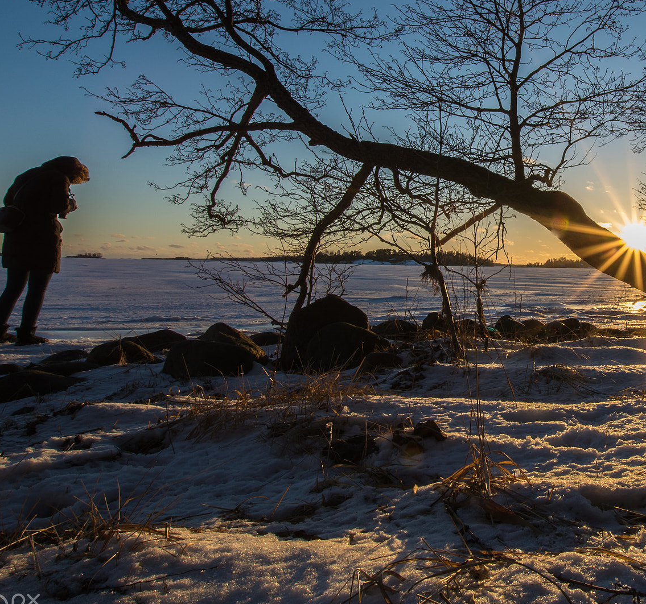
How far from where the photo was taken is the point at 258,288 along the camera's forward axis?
56.5 feet

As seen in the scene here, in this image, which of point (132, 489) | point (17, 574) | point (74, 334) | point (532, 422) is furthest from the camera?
point (74, 334)

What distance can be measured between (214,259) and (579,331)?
4561mm

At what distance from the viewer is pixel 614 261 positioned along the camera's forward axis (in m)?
4.95

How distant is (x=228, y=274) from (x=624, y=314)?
939 cm

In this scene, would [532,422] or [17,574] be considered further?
[532,422]

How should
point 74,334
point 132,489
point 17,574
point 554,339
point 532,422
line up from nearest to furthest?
point 17,574, point 132,489, point 532,422, point 554,339, point 74,334

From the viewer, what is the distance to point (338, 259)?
5.13m

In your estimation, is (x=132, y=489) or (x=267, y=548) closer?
(x=267, y=548)

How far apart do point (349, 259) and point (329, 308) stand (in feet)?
2.11

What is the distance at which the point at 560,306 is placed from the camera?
12.6 metres

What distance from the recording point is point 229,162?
5.67 meters

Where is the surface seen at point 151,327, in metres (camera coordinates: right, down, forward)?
(-2.98, 0.40, 8.99)

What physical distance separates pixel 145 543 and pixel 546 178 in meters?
4.73

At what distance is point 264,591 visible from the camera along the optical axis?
1225 millimetres

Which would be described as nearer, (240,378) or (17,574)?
(17,574)

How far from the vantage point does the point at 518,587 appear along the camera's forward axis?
113 centimetres

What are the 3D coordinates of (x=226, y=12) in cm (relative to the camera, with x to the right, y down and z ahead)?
(-108, -328, 538)

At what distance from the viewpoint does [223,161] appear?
5649mm

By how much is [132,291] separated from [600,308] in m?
12.9

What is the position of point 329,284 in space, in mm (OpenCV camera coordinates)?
(80, -212, 5394)

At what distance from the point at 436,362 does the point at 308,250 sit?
1689mm

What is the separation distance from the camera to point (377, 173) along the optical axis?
4.75 meters
